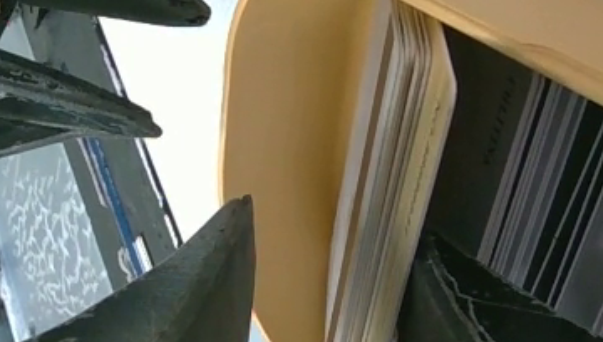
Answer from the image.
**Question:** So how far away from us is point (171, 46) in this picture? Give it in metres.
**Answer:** Roughly 0.308 metres

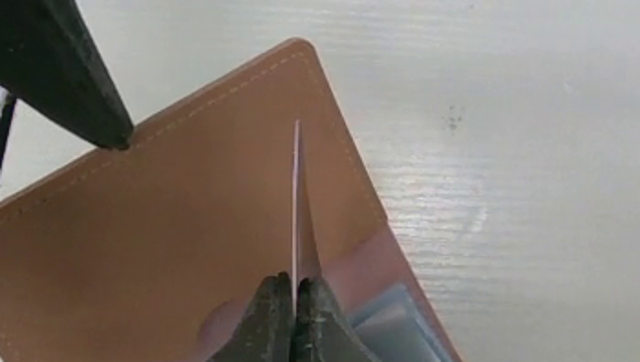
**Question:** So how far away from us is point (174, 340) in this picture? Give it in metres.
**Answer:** Roughly 0.201 metres

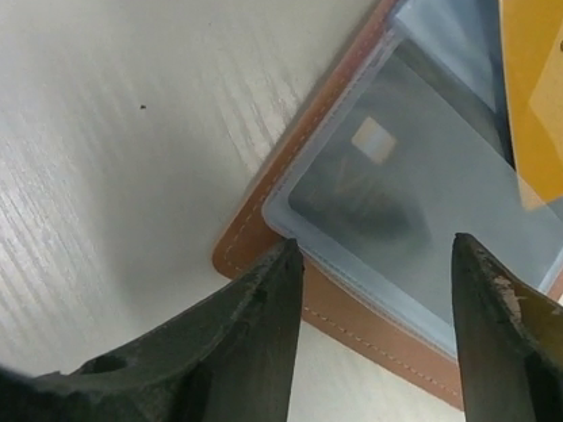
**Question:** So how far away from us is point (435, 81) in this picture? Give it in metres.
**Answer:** Roughly 0.158 metres

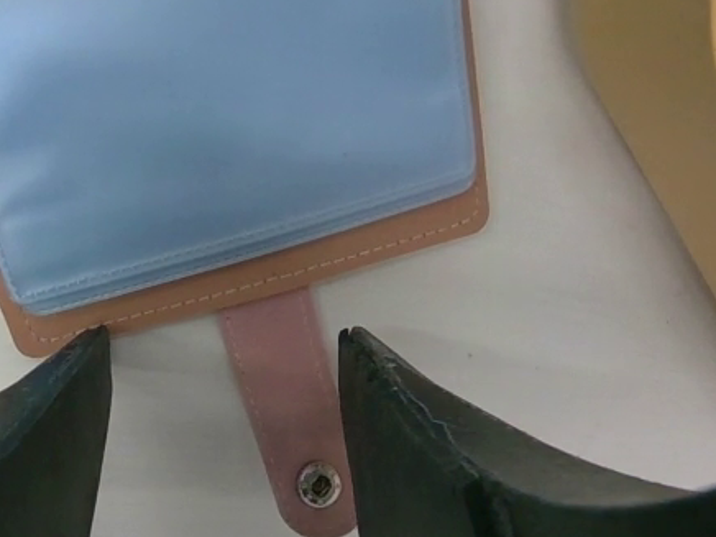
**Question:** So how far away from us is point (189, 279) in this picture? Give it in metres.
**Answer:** Roughly 0.141 metres

